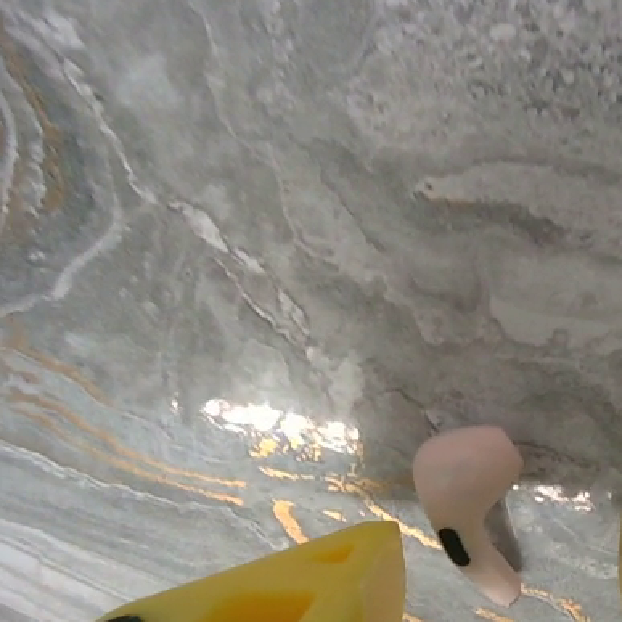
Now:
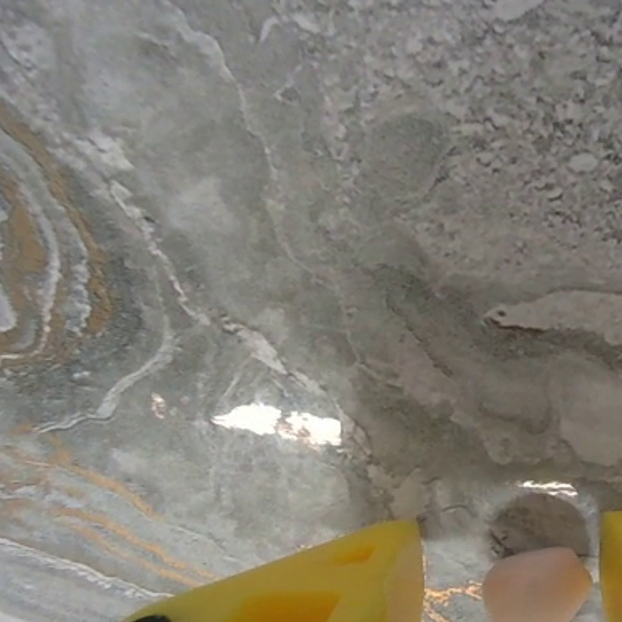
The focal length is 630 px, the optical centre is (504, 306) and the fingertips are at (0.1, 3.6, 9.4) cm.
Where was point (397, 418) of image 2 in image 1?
[333, 297]
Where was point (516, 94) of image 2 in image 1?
out of view
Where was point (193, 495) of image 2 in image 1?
[142, 380]
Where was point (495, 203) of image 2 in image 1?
[421, 74]
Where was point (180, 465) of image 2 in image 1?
[129, 348]
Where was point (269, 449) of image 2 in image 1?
[213, 331]
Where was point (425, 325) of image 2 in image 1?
[357, 200]
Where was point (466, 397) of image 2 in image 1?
[398, 274]
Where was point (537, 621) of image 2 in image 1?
[463, 494]
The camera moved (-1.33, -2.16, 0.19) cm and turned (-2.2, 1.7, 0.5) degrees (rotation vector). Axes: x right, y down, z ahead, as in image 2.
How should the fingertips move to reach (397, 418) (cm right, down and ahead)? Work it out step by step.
In image 1: (333, 297)
Lens distortion: small
Corrected for the turn = (333, 297) rotated by (2.2, -1.7, -0.5) degrees = (312, 274)
Shift in y = 274 − 418 = -144 px
Pixels from centre = 274 − 306 = -32 px
Depth = (focal length × move down − pixels from centre × move ahead) / shift = (630 × (-2.16) − (-32) × 0.19) / (-144) = (-1360.8 − (-6.08)) / (-144) = -1354.72 / (-144) = 9.4 cm
Right of the camera = (x − centre x) × depth / focal length = (397 − 504) × 9.4 / 630 = -1.6 cm
Down from the camera = (y − centre y) × depth / focal length = (418 − 306) × 9.4 / 630 = 1.7 cm
Offset = (right, down, depth) − fingertips = (-1.6, 1.7, 9.4) − (0.1, 3.6, 9.4) = (-1.7, -1.9, 0.0) cm
Between the fingers? maybe
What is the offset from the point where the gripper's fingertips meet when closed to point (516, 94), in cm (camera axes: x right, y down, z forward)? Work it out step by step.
In image 1: out of view, so can't triangulate
Estimated depth ≈ 7.9 cm
Right of the camera = (x − centre x) × depth / focal length = (516 − 504) × 7.9 / 630 = 0.2 cm
Down from the camera = (y − centre y) × depth / focal length = (94 − 306) × 7.9 / 630 = -2.7 cm
Offset = (right, down, depth) − fingertips = (0.2, -2.7, 7.9) − (0.1, 3.6, 9.4) = (0.1, -6.3, -1.5) cm
Between the fingers? no
